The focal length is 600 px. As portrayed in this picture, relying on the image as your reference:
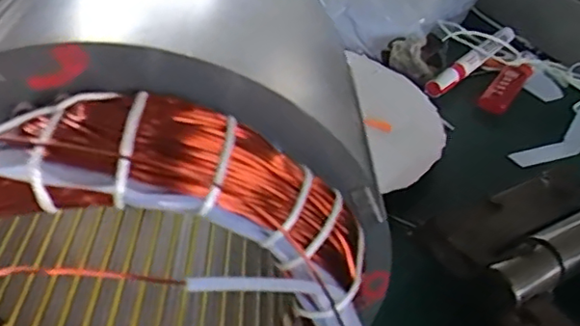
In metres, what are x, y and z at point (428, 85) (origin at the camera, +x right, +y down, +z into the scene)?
(0.107, -0.060, 0.464)

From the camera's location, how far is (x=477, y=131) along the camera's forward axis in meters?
0.433

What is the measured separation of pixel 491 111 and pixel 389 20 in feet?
0.340

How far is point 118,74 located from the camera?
155mm

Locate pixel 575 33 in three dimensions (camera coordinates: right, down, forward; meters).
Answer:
(0.256, -0.116, 0.539)

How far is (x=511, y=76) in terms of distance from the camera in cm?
48.9

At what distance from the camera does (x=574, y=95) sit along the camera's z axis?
49.8 centimetres

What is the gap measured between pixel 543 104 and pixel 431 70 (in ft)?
0.342

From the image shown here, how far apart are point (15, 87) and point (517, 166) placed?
13.52 inches

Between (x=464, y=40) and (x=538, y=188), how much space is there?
0.215 meters

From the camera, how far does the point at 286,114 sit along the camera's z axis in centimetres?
15.8

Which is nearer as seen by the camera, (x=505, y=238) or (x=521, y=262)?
(x=521, y=262)

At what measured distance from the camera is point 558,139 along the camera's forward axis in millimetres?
425

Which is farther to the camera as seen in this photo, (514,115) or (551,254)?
(514,115)

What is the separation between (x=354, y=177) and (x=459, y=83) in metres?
0.340

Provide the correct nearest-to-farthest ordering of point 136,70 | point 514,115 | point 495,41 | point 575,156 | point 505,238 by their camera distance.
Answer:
1. point 136,70
2. point 505,238
3. point 575,156
4. point 514,115
5. point 495,41

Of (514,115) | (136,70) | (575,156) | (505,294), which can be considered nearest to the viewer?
(136,70)

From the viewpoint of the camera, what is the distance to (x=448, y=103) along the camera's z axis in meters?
0.447

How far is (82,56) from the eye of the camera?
14.4 centimetres

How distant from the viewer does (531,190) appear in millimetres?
337

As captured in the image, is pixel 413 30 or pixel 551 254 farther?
pixel 413 30

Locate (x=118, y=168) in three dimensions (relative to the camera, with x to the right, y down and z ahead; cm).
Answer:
(-3.6, 0.1, 12.7)

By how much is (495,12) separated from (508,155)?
0.214m
